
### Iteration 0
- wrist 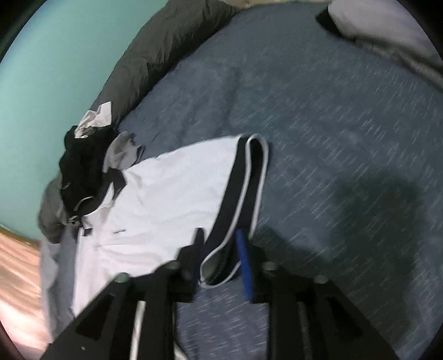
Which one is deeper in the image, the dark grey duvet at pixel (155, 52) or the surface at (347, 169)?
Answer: The dark grey duvet at pixel (155, 52).
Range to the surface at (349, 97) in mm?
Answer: 111 millimeters.
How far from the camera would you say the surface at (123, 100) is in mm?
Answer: 541 millimeters.

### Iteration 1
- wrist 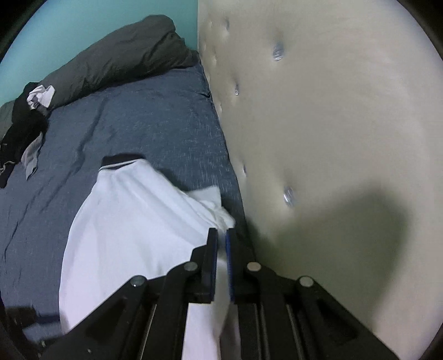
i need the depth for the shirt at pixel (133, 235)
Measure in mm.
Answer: 164 millimeters.
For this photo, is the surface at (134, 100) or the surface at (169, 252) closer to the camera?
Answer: The surface at (169, 252).
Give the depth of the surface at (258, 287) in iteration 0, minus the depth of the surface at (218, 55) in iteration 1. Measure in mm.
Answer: -266 millimeters.
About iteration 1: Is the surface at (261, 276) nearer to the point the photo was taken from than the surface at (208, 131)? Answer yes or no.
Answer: Yes.

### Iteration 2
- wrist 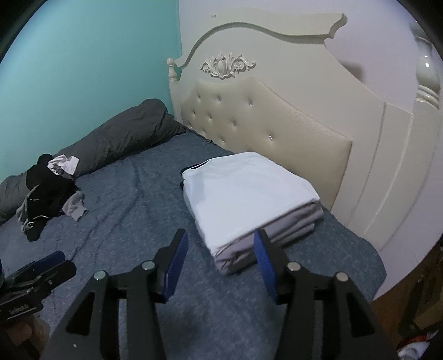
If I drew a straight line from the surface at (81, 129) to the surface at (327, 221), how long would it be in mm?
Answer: 1497 millimeters.
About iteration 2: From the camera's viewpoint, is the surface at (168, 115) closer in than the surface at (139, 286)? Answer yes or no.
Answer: No.
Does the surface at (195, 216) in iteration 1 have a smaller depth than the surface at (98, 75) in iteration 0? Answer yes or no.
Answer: Yes.
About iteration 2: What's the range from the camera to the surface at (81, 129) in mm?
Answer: 882 millimeters.
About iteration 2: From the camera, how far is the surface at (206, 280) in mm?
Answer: 328 millimeters.
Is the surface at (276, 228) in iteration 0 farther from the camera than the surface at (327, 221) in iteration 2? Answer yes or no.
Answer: No.
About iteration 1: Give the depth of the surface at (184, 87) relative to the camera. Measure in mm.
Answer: 499 millimeters.
